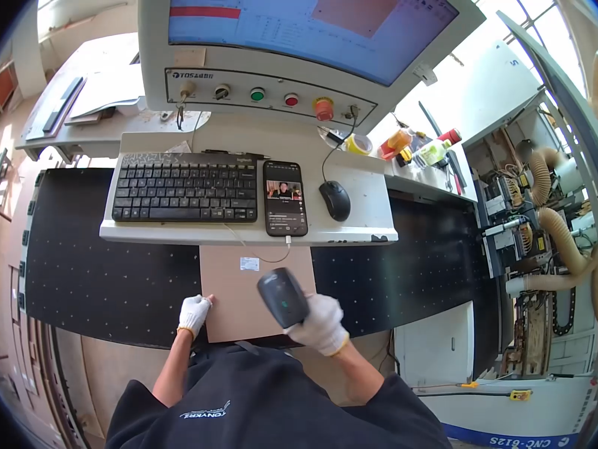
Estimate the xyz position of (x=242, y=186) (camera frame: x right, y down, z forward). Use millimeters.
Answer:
(-105, -70, 418)

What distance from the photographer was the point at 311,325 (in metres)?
0.37

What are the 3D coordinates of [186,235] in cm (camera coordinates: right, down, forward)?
(-19.0, 1.8, 35.6)

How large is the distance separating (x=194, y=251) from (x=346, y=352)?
51.5cm

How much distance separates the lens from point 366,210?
527 mm

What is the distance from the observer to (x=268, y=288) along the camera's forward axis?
36.4 cm

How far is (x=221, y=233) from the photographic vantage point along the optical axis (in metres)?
0.38

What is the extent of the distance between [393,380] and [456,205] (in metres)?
1.42

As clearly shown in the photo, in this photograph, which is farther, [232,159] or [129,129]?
[129,129]

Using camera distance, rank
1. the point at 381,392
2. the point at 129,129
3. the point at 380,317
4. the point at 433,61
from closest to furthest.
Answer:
the point at 433,61, the point at 381,392, the point at 129,129, the point at 380,317

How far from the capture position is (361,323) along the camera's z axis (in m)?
0.79

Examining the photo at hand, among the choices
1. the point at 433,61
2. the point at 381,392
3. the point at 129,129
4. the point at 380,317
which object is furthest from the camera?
the point at 380,317

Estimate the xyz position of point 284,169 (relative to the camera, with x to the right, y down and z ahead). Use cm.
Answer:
(-3.0, -11.5, 47.1)

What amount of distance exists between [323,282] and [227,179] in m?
0.51

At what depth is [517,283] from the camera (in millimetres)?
976

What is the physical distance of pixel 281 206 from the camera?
0.44 metres

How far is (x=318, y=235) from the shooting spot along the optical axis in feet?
1.48

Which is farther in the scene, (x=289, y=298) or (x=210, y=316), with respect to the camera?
(x=210, y=316)

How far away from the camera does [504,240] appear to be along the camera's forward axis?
1013 mm

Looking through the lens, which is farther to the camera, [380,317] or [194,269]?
[380,317]

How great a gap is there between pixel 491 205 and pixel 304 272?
134.2 centimetres

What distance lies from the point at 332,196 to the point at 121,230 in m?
0.42

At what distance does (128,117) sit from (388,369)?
2.33m
